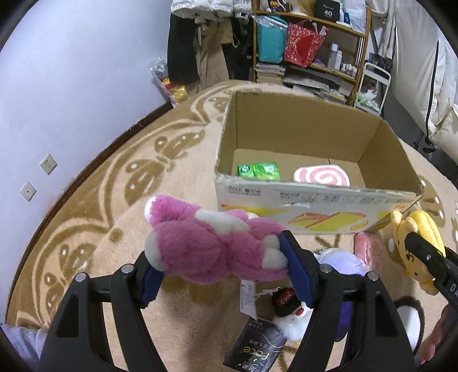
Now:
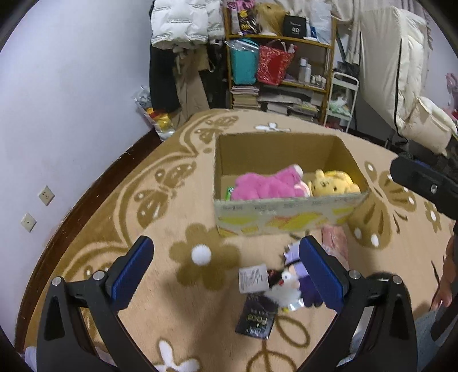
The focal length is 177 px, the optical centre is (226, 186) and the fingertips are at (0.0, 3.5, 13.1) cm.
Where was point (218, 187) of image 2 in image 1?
[228, 163]
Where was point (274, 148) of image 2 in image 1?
[306, 120]
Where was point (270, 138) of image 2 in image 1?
[301, 103]
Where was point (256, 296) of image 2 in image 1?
[260, 323]
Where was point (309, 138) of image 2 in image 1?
[351, 114]
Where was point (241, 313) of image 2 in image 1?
[235, 342]
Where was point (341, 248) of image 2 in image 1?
[375, 263]
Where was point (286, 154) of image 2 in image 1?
[317, 132]
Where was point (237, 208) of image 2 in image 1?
[251, 191]
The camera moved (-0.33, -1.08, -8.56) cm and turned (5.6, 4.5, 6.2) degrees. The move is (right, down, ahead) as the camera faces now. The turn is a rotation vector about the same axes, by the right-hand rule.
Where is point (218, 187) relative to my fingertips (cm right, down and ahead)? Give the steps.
Match in image 1: (228, 163)
Lens distortion: small
With the camera's turn undone = (228, 163) rotated by (-5.6, -4.5, -6.2) degrees = (213, 181)
Disparity in y = 181 - 187 = -6 px, too small to triangulate
Depth ~ 27.9 cm
Right of the camera = (x - centre x) * depth / focal length = (218 - 226) * 27.9 / 177 = -1.3 cm
Down from the camera = (y - centre y) * depth / focal length = (187 - 186) * 27.9 / 177 = 0.2 cm
From the fingertips = (right, down, depth) - fingertips = (-1.3, 0.2, 27.9) - (0.0, 3.5, 13.1) = (-1.3, -3.3, 14.8) cm
Would closing now pinch that exact spot? no
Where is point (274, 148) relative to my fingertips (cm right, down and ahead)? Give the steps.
Match in image 1: (306, 120)
Lens distortion: too large to triangulate
Depth ~ 32.2 cm
Right of the camera ~ 9.1 cm
Down from the camera ~ -7.2 cm
From the fingertips = (right, down, depth) - fingertips = (9.1, -7.2, 32.2) - (0.0, 3.5, 13.1) = (9.1, -10.7, 19.1) cm
Would closing now pinch that exact spot? no
